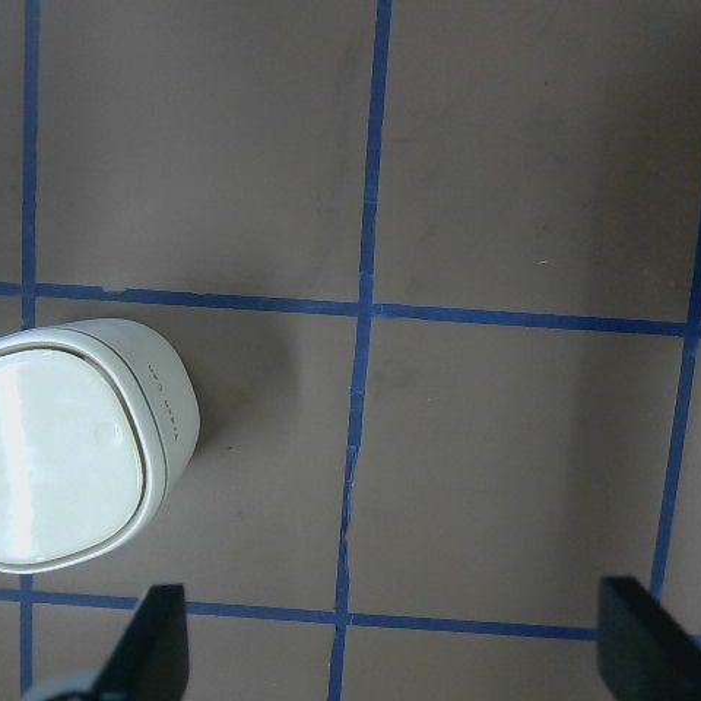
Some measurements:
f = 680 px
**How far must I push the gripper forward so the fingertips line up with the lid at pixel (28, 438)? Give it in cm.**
About 20.3cm.

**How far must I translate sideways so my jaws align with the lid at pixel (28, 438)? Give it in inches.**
Roughly 7.0in to the left.

